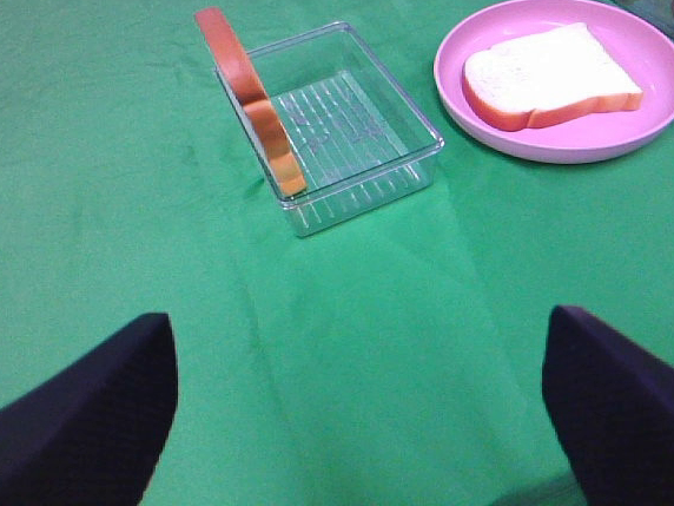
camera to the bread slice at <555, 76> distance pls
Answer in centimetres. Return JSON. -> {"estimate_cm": 50.7}
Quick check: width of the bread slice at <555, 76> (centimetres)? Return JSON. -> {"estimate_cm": 13.4}
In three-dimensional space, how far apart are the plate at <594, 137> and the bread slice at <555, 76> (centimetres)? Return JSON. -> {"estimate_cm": 6.5}
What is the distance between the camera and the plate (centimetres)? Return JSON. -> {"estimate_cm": 48.5}
